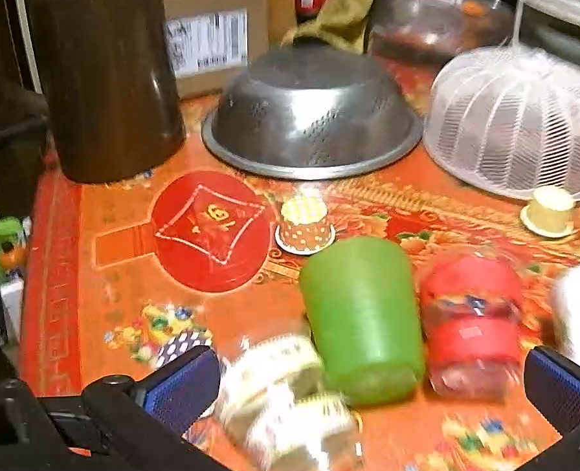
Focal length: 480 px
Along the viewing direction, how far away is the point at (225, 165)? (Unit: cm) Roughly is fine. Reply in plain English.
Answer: In this image, the depth of the point at (225, 165) is roughly 50 cm.
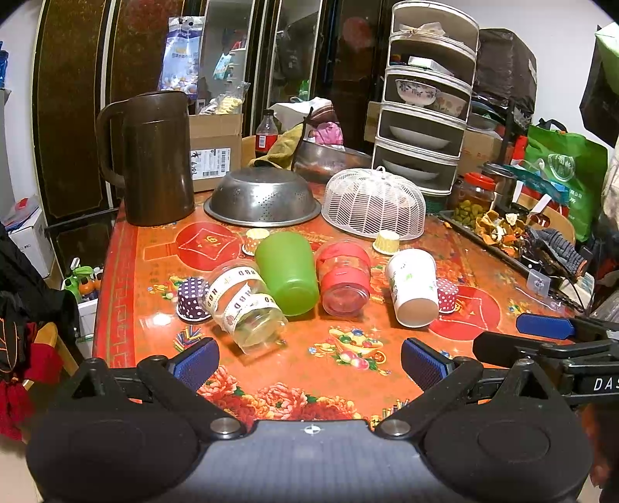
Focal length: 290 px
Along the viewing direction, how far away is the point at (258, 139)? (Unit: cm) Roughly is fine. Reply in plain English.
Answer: In this image, the depth of the point at (258, 139) is roughly 71 cm.
